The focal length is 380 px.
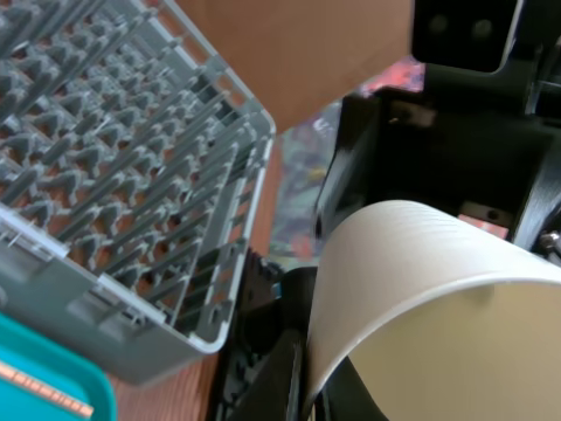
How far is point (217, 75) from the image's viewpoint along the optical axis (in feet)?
2.191

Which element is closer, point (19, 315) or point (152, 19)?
point (19, 315)

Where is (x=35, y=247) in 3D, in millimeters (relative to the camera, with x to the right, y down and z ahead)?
(-175, 26, 284)

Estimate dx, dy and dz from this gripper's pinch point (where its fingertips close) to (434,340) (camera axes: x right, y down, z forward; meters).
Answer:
(0.046, 0.010, 0.029)

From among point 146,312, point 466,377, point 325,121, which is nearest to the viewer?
point 466,377

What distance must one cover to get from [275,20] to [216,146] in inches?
11.48

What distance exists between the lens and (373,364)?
129 millimetres

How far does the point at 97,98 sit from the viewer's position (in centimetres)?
50.7

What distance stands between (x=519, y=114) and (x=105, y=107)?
0.490m

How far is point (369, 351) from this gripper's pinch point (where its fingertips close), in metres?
0.046

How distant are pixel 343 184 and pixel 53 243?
0.235 m

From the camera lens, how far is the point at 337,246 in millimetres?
118

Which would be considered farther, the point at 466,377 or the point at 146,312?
the point at 146,312

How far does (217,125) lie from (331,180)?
21.89 inches

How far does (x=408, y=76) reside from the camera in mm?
769

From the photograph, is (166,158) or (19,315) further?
(166,158)

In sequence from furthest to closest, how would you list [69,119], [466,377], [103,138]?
1. [103,138]
2. [69,119]
3. [466,377]

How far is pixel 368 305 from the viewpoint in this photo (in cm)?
7.0

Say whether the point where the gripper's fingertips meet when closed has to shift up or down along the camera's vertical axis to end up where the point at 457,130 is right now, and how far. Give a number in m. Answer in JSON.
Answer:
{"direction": "up", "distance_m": 0.073}

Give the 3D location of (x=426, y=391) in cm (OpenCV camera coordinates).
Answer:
(4.8, 6.0, 12.2)

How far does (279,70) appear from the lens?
0.804m

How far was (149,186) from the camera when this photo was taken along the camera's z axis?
20.17 inches

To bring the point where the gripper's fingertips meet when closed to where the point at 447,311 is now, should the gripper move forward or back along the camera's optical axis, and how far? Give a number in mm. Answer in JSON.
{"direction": "forward", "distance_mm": 27}

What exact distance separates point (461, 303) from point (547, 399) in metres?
0.034

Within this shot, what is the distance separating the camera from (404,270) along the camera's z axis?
0.074m

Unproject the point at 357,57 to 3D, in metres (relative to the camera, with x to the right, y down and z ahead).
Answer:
(0.156, -0.311, 0.762)

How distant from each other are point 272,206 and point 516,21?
66.0 centimetres
